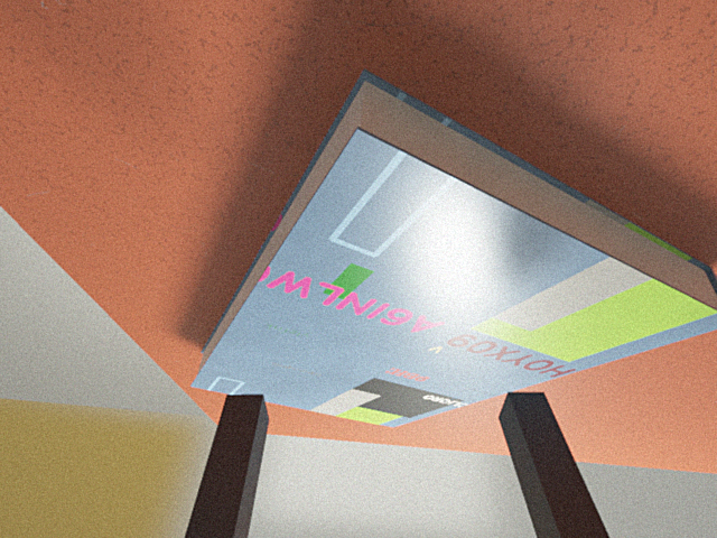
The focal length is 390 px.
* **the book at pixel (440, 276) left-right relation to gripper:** right
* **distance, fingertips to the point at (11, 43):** 14.2 centimeters
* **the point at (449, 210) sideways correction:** right by 1.4 centimeters
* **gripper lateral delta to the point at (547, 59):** right by 3.4 centimeters
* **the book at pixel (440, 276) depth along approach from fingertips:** 2.0 centimeters
